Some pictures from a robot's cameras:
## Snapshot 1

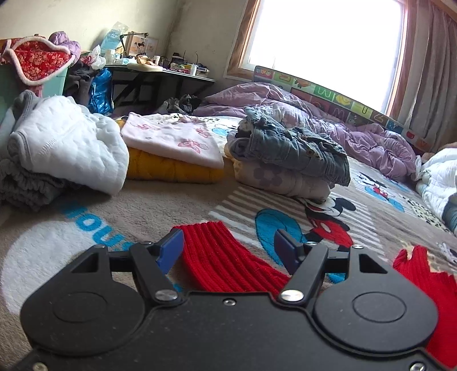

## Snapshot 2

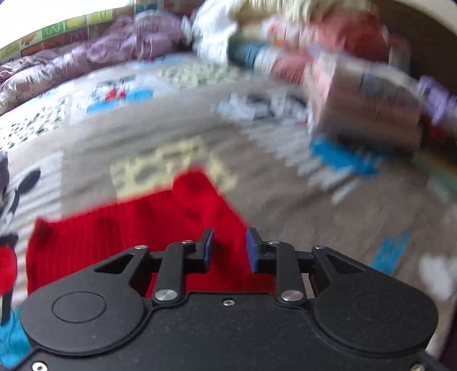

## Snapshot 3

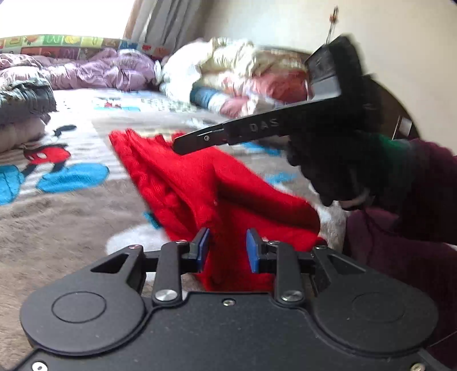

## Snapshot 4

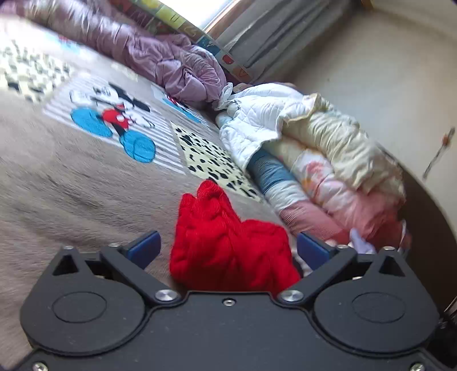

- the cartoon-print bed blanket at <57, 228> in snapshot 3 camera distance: 153mm.
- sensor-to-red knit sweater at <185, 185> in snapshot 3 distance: 235mm.
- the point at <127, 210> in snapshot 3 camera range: 220mm.
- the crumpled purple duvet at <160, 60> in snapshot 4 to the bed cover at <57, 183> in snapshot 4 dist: 1054mm.
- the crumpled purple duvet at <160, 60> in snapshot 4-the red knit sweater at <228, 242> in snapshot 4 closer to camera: The red knit sweater.
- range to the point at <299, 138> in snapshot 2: 354mm.
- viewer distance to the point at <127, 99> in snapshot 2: 483mm.
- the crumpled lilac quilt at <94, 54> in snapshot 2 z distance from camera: 868mm.
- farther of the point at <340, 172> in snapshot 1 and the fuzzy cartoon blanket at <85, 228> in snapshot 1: The point at <340, 172> in snapshot 1.
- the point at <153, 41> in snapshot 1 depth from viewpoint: 1655mm.
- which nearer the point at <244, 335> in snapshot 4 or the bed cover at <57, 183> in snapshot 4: The point at <244, 335> in snapshot 4.
